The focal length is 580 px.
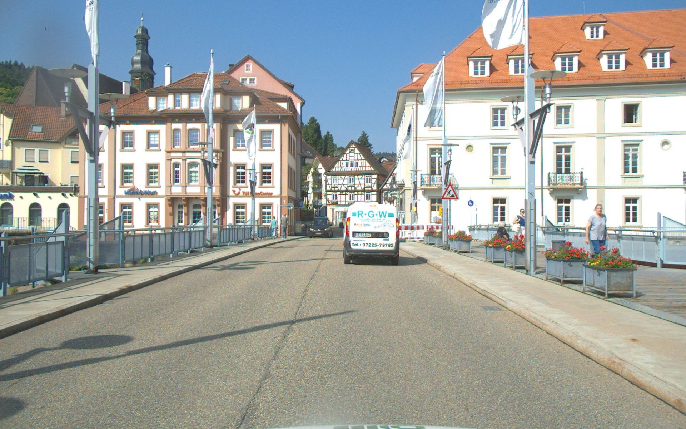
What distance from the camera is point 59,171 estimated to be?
6624 centimetres

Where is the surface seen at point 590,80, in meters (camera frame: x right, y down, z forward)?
(17.19, -8.82, 41.01)

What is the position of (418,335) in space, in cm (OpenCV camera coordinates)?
(90, 152, 741)

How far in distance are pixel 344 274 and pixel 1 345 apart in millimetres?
9043

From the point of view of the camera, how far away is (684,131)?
131 ft

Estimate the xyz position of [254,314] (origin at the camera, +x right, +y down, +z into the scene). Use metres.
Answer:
(-1.46, 1.54, 8.99)

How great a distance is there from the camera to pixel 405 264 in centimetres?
1862

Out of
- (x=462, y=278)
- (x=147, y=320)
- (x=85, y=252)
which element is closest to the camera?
(x=147, y=320)

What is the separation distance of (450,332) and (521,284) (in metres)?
4.87

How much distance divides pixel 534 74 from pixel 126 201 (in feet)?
156

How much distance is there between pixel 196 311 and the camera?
9167 millimetres

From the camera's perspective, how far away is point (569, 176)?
135ft

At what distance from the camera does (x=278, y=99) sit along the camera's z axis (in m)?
56.2

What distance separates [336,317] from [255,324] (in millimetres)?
1268

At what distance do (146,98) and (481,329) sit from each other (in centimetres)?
5452

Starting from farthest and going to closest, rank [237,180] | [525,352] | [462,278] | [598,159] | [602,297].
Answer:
[237,180]
[598,159]
[462,278]
[602,297]
[525,352]

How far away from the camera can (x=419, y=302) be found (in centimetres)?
1018

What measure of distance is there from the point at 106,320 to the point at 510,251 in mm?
11013

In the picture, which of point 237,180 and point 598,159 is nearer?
point 598,159

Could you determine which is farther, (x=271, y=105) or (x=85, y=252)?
(x=271, y=105)

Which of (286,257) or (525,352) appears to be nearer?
(525,352)

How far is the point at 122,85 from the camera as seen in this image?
5875 cm

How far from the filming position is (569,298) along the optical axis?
1006cm
